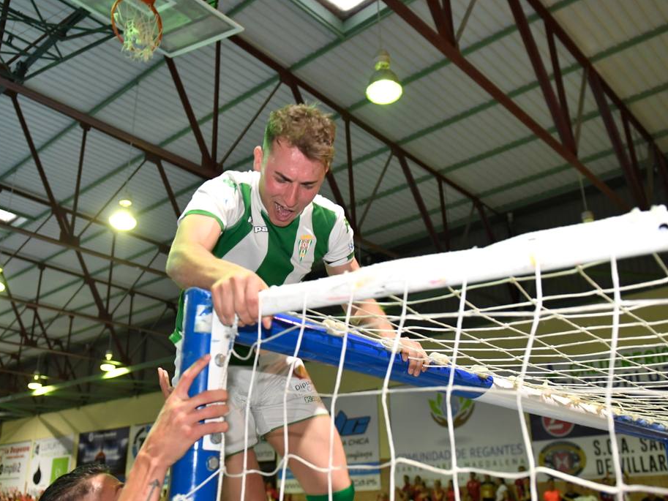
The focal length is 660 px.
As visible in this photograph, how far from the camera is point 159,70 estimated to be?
1087 centimetres

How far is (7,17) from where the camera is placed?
8857mm

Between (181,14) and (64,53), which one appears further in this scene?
(64,53)

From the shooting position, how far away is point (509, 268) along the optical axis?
172 cm

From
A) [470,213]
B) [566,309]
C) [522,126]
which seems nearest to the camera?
[566,309]

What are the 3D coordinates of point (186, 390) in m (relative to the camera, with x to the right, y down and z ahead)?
(-0.44, 0.42, 1.97)

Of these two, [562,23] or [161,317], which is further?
[161,317]

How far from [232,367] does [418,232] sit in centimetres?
1407

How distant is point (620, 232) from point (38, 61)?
11.4m

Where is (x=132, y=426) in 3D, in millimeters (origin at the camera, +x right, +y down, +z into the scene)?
(-6932, 6040, 22666)

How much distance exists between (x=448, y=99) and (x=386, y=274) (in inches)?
401

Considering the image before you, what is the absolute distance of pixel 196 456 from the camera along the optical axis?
193 centimetres

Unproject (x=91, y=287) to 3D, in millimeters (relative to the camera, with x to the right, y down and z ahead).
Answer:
(-6081, 914, 16352)

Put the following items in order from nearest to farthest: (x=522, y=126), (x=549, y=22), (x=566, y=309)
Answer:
(x=566, y=309) → (x=549, y=22) → (x=522, y=126)

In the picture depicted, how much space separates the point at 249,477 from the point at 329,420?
0.42 metres

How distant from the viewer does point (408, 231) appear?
54.3ft

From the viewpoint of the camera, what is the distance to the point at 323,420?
279 centimetres

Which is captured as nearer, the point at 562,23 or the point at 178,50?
the point at 178,50

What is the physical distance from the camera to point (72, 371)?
25.4 m

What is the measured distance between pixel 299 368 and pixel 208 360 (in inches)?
36.8

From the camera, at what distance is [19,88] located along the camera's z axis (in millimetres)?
9177

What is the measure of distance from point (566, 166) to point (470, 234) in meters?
3.14

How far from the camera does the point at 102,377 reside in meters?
19.3
